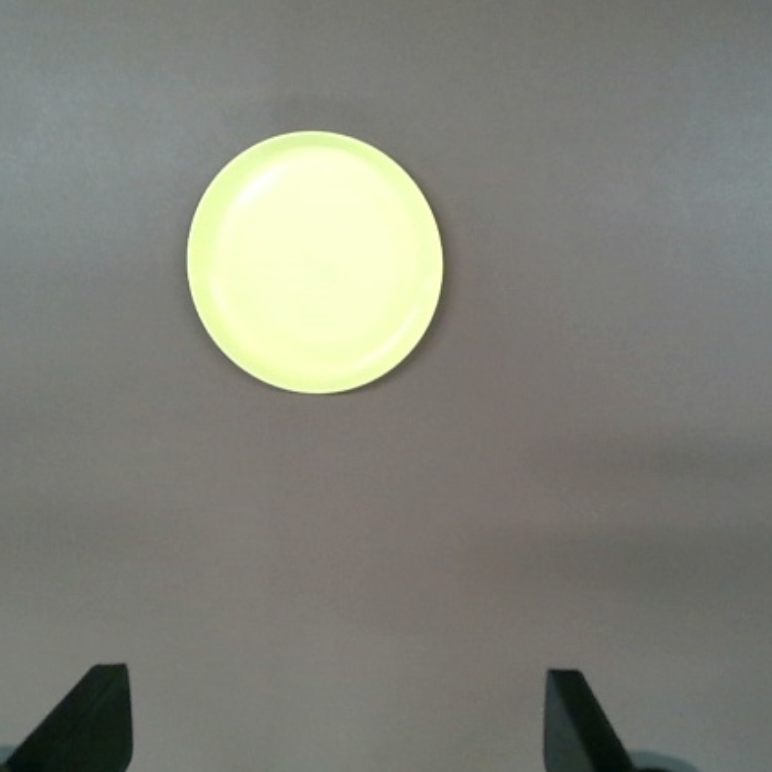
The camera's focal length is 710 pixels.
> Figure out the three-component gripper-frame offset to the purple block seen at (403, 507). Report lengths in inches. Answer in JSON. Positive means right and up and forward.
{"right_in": null, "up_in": null, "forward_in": null}
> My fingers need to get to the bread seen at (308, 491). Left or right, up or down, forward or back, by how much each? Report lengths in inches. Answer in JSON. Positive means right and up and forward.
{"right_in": null, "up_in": null, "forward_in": null}
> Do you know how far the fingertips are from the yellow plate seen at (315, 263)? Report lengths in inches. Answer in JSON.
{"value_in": 15.7}
